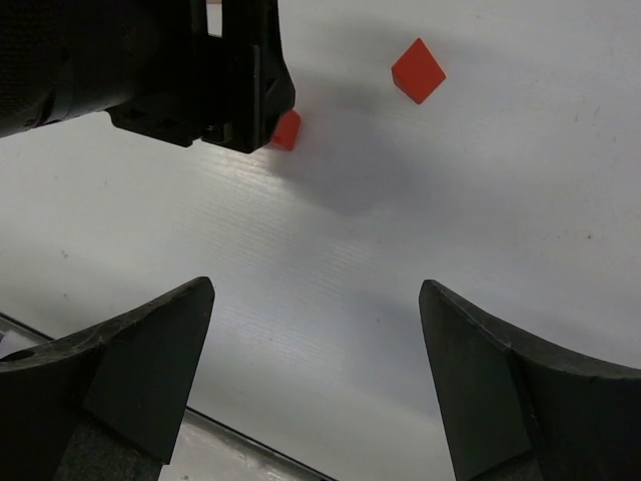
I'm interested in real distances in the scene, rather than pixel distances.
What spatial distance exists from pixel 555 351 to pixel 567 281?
0.234 m

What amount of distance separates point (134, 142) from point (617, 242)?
1.325 ft

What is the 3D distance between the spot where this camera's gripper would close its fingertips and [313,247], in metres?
0.175

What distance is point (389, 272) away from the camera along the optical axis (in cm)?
30.9

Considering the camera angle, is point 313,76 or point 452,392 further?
point 313,76

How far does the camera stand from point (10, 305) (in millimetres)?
397

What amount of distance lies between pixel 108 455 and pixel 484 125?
29.6 centimetres

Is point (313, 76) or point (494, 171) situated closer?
point (494, 171)

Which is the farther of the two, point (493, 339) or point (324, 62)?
point (324, 62)

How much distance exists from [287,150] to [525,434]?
0.948 feet

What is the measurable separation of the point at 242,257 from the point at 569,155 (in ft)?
0.867

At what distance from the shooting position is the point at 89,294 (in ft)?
1.231

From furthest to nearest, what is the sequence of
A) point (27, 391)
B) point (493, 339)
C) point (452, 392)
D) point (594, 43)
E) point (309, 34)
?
1. point (309, 34)
2. point (594, 43)
3. point (452, 392)
4. point (493, 339)
5. point (27, 391)

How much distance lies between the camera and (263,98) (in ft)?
0.607

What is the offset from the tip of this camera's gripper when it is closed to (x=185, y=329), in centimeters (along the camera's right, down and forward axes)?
(-3.9, 1.0, -2.7)

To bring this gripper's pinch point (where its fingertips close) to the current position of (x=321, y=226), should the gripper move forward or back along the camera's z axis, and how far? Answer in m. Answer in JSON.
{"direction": "forward", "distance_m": 0.173}

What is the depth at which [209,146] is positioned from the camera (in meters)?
0.345

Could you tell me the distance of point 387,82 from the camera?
309 mm

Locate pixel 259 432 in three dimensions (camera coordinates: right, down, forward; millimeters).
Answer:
(-59, 166, 334)

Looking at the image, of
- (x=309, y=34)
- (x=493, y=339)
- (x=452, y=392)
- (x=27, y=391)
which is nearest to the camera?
(x=27, y=391)

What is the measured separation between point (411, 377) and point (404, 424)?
1.49 inches

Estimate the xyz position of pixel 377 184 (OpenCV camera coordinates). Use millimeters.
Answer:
(38, -42, 311)

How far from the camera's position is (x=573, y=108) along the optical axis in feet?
0.914

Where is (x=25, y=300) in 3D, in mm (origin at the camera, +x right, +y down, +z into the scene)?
(-308, 63, 393)

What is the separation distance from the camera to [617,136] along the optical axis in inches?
10.71

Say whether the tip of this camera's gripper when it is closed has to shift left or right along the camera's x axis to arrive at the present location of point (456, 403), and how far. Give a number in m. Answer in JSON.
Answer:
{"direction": "right", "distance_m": 0.040}

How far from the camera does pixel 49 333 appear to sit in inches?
15.21
